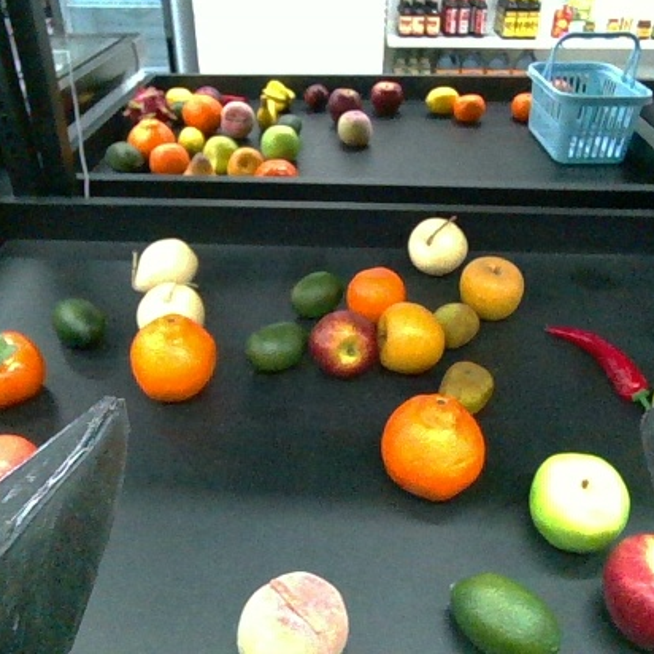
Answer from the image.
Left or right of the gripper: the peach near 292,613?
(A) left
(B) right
A

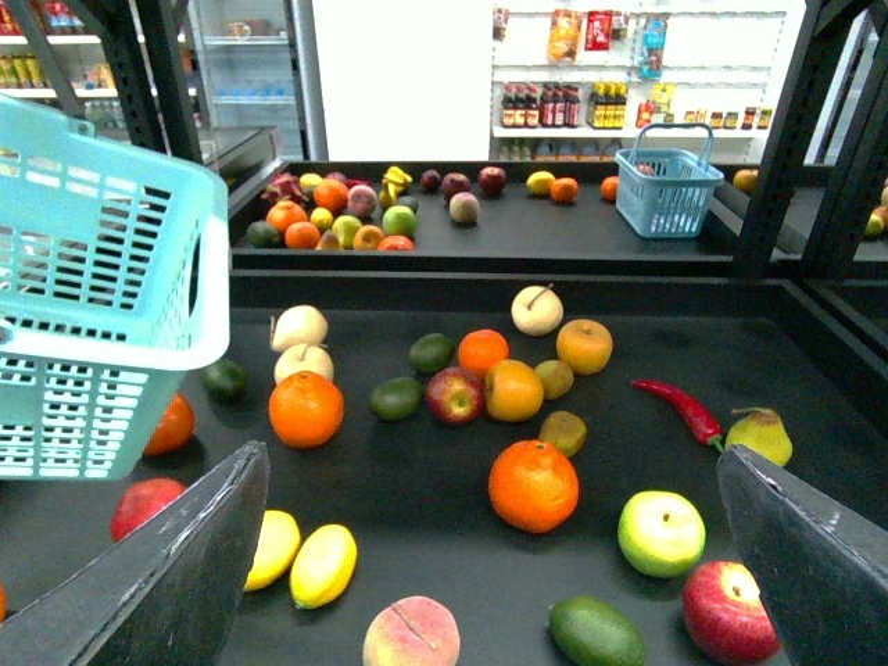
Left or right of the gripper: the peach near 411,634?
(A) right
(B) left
B

